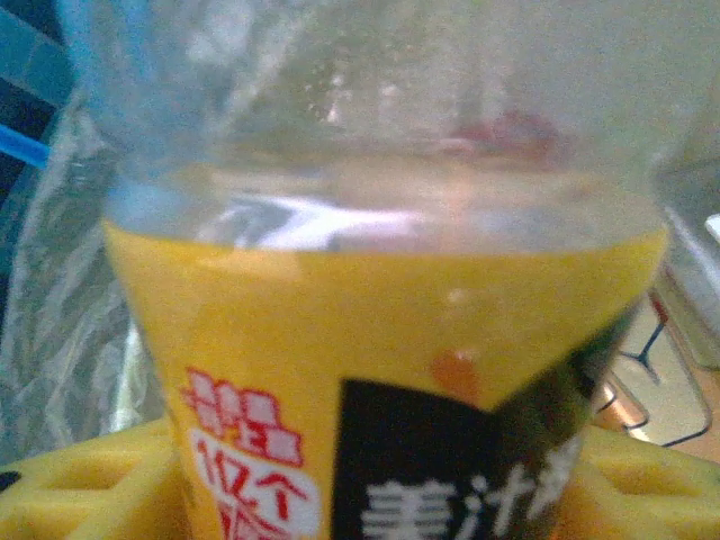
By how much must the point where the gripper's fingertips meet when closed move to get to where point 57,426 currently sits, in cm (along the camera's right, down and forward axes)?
(-7.7, 0.5, 1.6)

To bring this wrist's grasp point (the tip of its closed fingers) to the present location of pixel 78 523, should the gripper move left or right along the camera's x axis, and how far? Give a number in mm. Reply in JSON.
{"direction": "left", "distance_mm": 37}

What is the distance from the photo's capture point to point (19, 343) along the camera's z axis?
0.361 ft

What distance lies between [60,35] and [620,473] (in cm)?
39.7

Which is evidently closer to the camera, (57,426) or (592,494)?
(592,494)

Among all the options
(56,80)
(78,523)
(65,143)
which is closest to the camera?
(78,523)

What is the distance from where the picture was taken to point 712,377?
106 mm

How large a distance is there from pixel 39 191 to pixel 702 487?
0.478 feet

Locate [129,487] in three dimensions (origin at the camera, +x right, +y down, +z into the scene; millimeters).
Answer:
(-32, 31, 61)

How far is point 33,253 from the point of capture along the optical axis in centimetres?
11.0

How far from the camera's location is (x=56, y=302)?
112 mm

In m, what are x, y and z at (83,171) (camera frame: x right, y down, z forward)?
(-0.070, -0.025, 0.111)

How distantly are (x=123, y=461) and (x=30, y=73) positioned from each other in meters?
0.343

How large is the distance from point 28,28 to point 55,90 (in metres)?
0.039

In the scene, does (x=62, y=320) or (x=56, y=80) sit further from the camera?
(x=56, y=80)

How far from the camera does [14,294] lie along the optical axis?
10.9 centimetres

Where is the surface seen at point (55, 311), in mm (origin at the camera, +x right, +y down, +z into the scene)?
(-79, 11, 112)

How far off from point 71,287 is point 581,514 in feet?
0.402

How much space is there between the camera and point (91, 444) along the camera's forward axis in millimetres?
72

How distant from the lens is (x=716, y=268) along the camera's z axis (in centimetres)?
13.1

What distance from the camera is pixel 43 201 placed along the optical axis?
109 millimetres

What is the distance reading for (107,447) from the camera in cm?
7.1

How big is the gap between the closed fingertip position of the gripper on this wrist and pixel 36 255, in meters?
0.093

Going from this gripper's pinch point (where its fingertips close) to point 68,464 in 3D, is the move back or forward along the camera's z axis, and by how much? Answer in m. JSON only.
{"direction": "back", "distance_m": 0.025}

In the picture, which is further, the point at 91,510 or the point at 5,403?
the point at 5,403

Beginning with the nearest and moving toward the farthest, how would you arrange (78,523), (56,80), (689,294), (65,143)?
1. (78,523)
2. (65,143)
3. (689,294)
4. (56,80)
